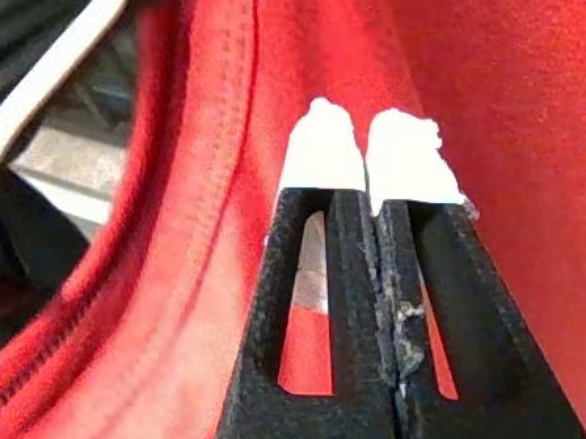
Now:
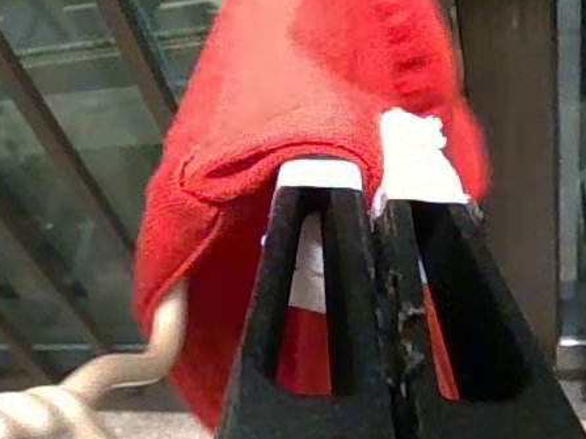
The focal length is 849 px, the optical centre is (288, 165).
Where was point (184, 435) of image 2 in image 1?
hidden
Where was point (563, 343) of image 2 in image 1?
out of view
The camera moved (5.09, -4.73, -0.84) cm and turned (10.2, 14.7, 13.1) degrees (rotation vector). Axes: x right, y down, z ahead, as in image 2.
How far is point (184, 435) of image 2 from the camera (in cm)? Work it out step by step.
Match in image 1: hidden, so can't triangulate
Depth: about 118.8 cm
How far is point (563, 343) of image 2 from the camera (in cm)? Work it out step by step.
Match in image 1: out of view, so can't triangulate
Depth: about 104.0 cm
